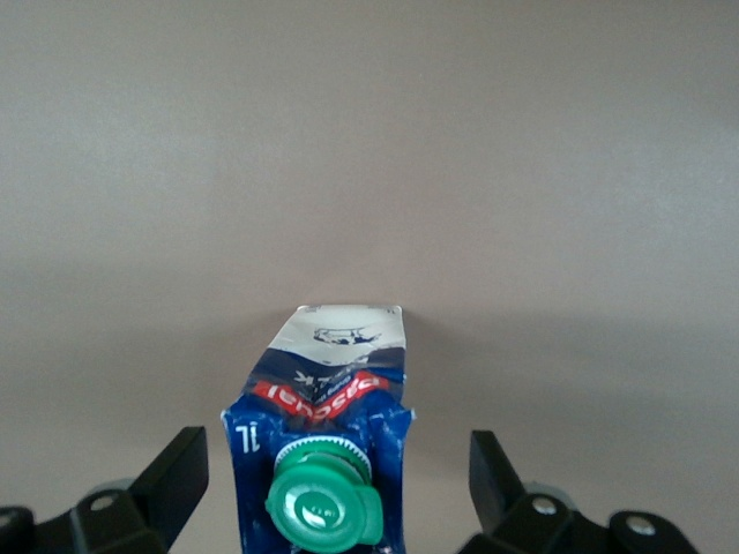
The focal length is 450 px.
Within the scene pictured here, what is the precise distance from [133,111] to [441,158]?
0.707 ft

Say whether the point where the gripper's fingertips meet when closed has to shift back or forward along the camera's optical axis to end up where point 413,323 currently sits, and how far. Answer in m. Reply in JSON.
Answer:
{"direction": "forward", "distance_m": 0.154}

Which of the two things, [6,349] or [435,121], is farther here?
[6,349]

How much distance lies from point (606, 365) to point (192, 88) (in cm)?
35.0

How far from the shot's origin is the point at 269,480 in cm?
14.3

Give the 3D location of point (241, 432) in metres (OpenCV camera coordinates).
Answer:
(-0.041, 0.048, 0.139)

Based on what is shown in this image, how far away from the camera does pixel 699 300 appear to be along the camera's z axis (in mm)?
313

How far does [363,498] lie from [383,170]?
22.5 centimetres

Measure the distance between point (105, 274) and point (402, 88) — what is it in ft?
0.810

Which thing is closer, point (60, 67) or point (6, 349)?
point (60, 67)

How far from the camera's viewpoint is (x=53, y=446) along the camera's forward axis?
1.090ft

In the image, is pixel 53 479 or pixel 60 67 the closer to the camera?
pixel 60 67

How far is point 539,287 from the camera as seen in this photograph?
0.314 m

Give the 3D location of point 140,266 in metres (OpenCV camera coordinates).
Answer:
(-0.166, -0.009, 0.317)

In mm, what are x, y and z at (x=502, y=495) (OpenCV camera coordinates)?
(33, 56, 114)

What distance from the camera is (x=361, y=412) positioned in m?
0.146

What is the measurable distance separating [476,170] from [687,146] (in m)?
0.145

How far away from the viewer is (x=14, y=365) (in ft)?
1.072

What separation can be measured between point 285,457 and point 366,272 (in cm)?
18.8

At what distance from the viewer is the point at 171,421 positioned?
0.328 meters

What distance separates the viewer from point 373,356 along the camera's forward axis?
210 mm

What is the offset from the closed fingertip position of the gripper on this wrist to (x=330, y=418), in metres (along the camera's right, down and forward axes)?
(-0.003, -0.013, -0.016)

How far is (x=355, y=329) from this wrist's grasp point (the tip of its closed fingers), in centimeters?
9.6

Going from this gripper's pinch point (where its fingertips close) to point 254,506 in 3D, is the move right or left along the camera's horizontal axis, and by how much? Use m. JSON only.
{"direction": "left", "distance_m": 0.027}

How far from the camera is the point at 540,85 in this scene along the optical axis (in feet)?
0.985
